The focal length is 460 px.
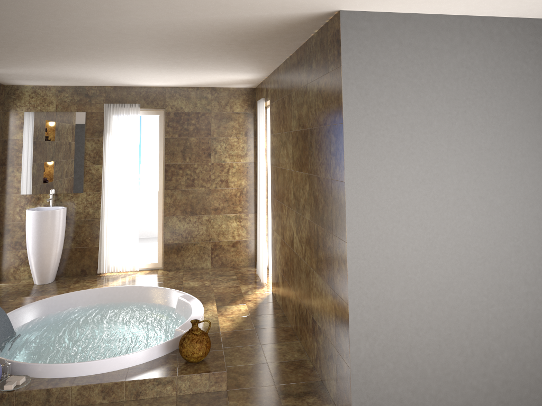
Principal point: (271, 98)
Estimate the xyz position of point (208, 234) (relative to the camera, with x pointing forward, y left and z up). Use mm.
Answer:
(6295, 863, -1889)

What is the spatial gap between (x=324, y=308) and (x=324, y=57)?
1.74 m

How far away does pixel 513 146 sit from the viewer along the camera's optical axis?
2992 mm

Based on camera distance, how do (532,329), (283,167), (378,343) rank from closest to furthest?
(378,343), (532,329), (283,167)

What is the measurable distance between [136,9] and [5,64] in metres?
2.55

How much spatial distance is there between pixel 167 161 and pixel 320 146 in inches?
139

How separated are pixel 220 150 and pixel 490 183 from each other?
411 cm

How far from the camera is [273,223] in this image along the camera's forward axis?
16.8 ft

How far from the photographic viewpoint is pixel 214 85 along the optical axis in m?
6.38

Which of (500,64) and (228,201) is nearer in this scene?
(500,64)

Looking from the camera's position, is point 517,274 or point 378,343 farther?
point 517,274

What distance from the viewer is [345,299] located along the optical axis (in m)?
2.75

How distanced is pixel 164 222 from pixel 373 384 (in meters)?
4.09

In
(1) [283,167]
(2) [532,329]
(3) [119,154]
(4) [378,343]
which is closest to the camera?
(4) [378,343]

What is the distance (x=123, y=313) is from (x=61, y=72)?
8.66 ft

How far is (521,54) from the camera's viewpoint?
308cm

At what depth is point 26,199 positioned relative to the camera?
234 inches

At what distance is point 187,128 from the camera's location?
21.0ft

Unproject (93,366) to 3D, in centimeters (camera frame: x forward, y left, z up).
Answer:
(310, 120, -183)

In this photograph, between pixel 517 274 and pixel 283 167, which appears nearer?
pixel 517 274

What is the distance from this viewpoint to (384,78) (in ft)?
9.47

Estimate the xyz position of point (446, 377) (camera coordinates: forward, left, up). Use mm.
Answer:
(2750, -1055, -1684)

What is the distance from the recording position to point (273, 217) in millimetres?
5105
